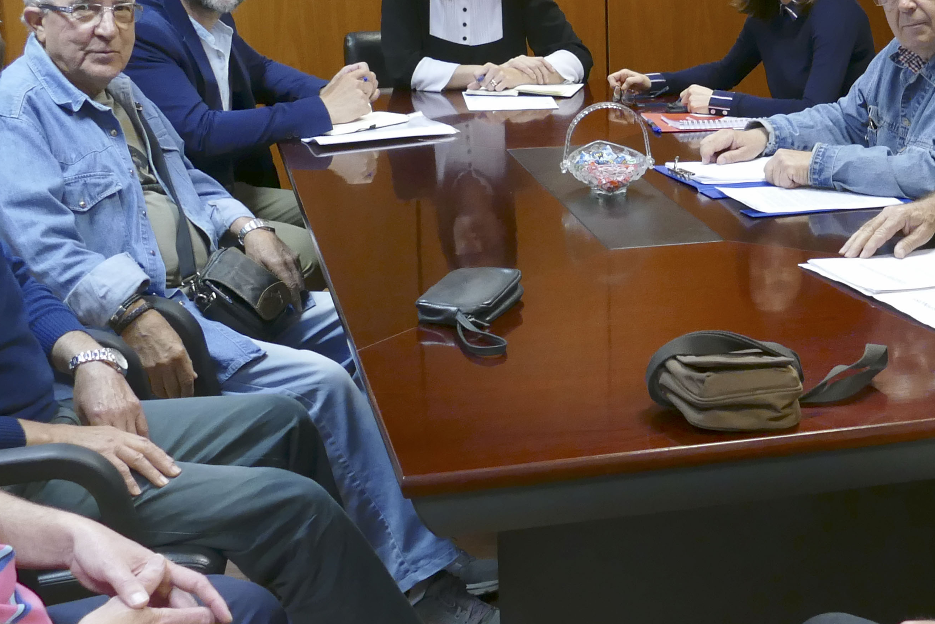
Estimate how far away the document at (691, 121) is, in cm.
305.0
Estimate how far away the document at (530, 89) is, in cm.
348.2
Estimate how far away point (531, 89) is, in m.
3.48
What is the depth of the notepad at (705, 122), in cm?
305.0
